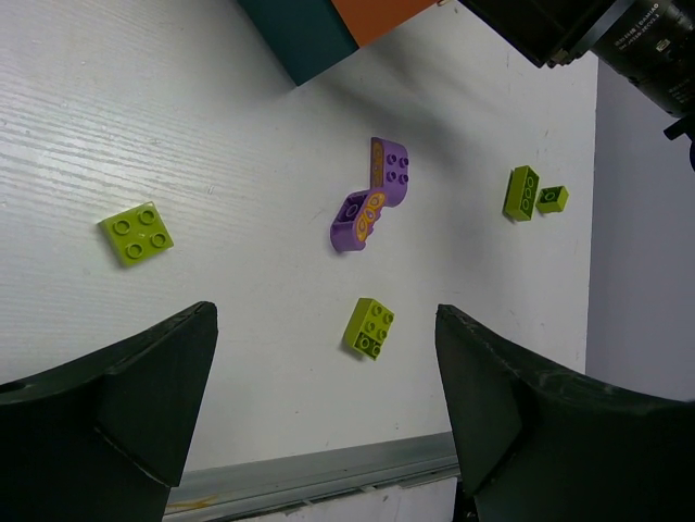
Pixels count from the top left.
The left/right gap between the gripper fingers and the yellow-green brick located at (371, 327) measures 34 millimeters right.
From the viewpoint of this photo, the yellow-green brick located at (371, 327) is 382 millimeters away.
